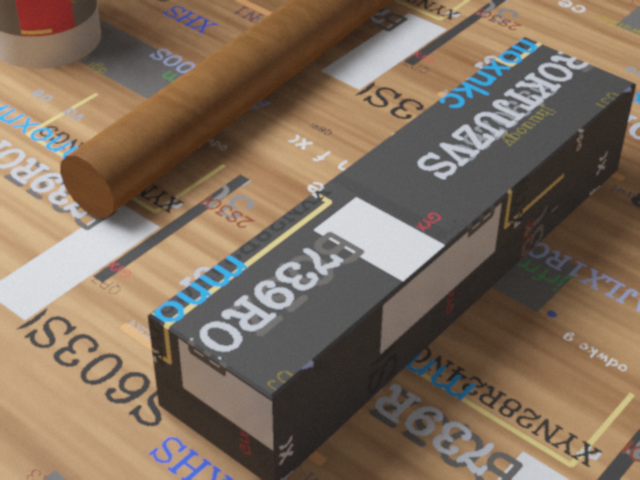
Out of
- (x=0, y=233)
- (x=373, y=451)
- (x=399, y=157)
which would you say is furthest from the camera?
(x=0, y=233)

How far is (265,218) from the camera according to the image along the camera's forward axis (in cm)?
41.3

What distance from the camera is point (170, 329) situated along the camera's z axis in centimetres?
32.1

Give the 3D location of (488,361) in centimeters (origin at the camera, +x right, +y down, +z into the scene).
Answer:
(5.1, 3.7, 36.5)

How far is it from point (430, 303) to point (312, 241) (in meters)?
0.040

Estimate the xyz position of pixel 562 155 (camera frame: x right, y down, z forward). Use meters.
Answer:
(0.078, -0.027, 0.384)

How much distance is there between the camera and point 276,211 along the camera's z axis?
0.416 meters

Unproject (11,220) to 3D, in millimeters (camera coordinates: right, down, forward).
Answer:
(-106, -7, 412)

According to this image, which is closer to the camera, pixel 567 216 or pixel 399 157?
pixel 399 157

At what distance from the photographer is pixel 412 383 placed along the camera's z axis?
35.8 cm

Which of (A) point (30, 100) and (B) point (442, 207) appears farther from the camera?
(A) point (30, 100)

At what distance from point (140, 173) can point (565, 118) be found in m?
0.143

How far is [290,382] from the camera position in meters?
0.307

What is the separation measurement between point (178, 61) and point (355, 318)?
0.651ft

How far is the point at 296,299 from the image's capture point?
0.329 meters

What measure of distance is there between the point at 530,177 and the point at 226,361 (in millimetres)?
119

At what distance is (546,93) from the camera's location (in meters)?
0.403

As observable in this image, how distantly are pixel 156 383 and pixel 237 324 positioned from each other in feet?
0.123

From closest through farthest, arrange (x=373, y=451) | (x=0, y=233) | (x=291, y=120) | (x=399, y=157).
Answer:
(x=373, y=451) < (x=399, y=157) < (x=0, y=233) < (x=291, y=120)

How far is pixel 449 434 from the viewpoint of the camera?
343 millimetres

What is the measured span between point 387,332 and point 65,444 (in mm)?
97

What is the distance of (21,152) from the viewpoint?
44.0 cm
